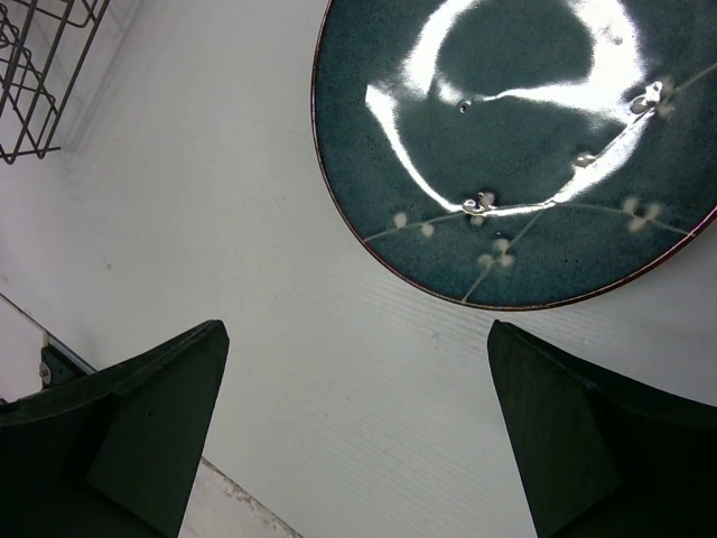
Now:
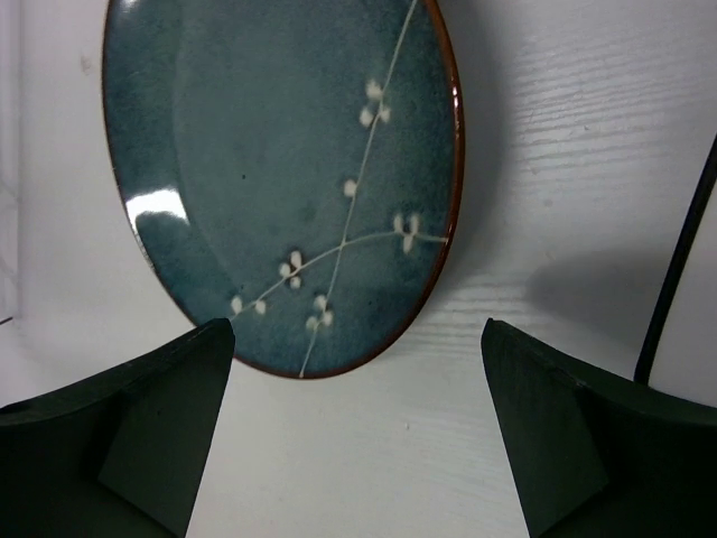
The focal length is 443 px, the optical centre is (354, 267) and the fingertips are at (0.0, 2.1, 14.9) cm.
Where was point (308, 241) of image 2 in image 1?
[510, 188]
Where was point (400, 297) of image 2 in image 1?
[609, 266]
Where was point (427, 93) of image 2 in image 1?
out of view
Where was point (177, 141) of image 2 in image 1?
[402, 49]
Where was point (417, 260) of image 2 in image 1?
[644, 241]
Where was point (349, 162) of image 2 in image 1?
[596, 136]
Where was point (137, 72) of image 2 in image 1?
out of view
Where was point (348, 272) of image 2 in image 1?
[547, 229]
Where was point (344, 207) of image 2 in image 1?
[568, 172]
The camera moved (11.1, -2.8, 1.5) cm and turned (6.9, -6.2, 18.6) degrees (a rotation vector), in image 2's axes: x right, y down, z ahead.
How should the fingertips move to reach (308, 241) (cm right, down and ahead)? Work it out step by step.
In image 1: (510, 188)
Lens distortion: small
Without the rotation = (510, 188) rotated by (-6.9, 6.2, -18.6) degrees = (535, 185)
Parallax in x = 535 - 308 = 227 px
Pixels from centre = 535 - 354 = 181 px
Depth = (focal length · move right - pixels from centre · move ahead) / parallax = (443 · 11.1 - 181 · 1.5) / 227 = (4917.3 - 271.5) / 227 = 4645.8 / 227 = 20.5 cm
Right of the camera = (x - centre x) · depth / focal length = (308 - 354) · 20.5 / 443 = -2.1 cm
Down from the camera = (y - centre y) · depth / focal length = (241 - 267) · 20.5 / 443 = -1.2 cm
From the fingertips = (right, down, depth) - fingertips = (-2.1, -1.2, 20.5) - (0.0, 2.1, 14.9) = (-2.1, -3.3, 5.6) cm
Between the fingers? no
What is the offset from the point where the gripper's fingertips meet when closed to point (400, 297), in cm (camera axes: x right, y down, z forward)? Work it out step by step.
In image 1: (609, 266)
Lens distortion: small
Without the rotation = (609, 266) rotated by (-6.9, 6.2, -18.6) degrees = (669, 225)
Parallax in x = 669 - 400 = 269 px
Pixels from centre = 669 - 354 = 315 px
Depth = (focal length · move right - pixels from centre · move ahead) / parallax = (443 · 11.1 - 315 · 1.5) / 269 = (4917.3 - 472.5) / 269 = 4444.8 / 269 = 16.5 cm
Right of the camera = (x - centre x) · depth / focal length = (400 - 354) · 16.5 / 443 = 1.7 cm
Down from the camera = (y - centre y) · depth / focal length = (297 - 267) · 16.5 / 443 = 1.1 cm
From the fingertips = (right, down, depth) - fingertips = (1.7, 1.1, 16.5) - (0.0, 2.1, 14.9) = (1.7, -1.0, 1.6) cm
Between the fingers? no
